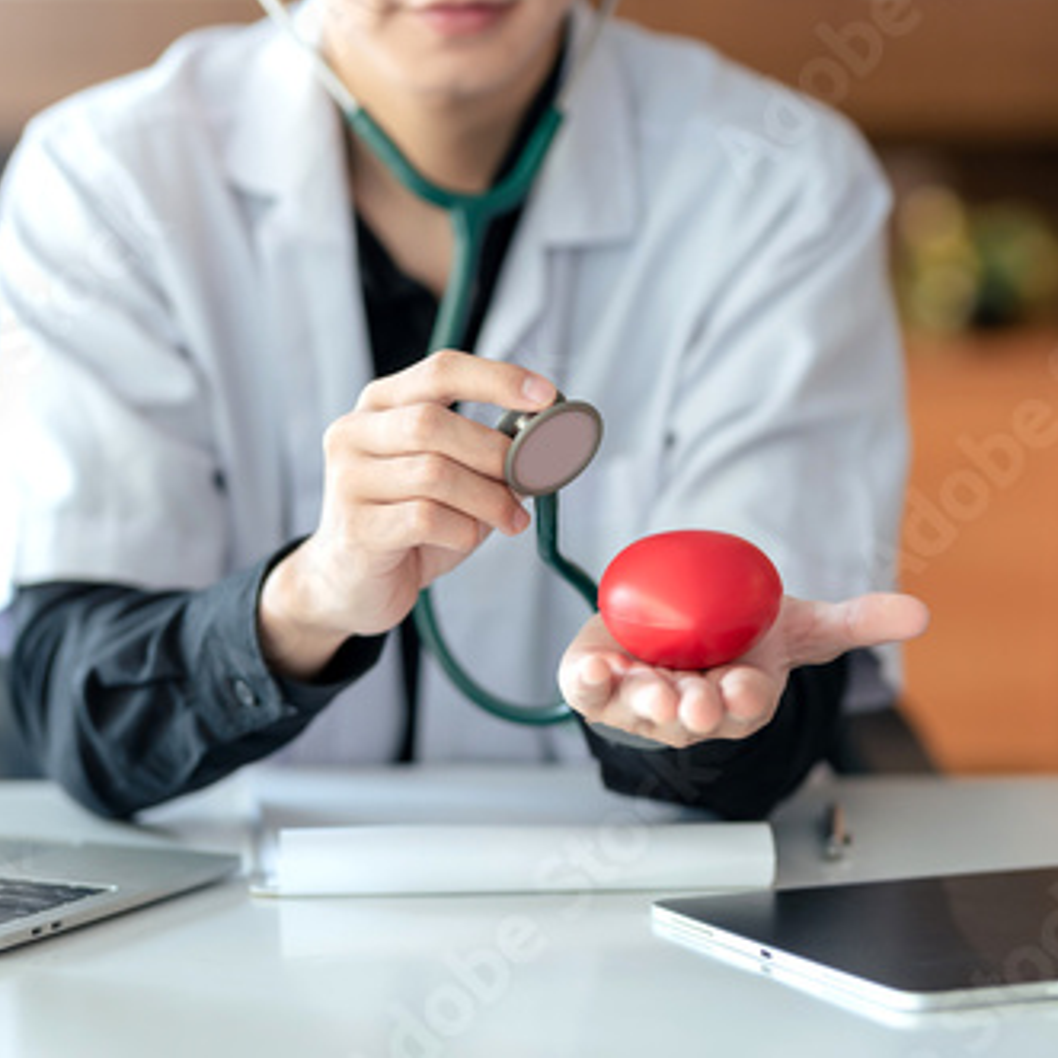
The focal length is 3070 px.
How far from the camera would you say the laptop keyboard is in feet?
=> 4.3 feet
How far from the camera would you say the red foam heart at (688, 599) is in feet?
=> 4.1 feet
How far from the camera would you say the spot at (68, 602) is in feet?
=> 5.2 feet
